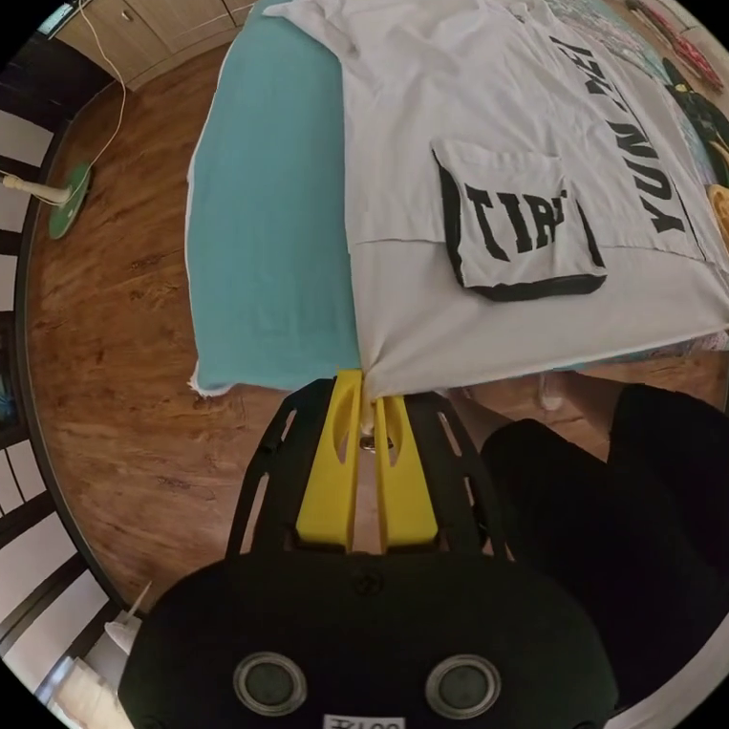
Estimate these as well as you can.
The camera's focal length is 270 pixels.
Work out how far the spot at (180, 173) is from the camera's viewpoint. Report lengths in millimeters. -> Its depth is about 1016 millimeters.
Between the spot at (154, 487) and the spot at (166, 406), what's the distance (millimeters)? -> I'd say 552 millimeters.
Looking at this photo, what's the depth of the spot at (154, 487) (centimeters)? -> Its depth is about 117.7 centimeters.
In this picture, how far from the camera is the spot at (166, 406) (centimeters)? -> Maybe 112.9 centimeters.
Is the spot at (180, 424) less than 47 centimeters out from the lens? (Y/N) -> N
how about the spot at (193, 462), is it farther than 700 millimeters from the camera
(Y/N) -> Y
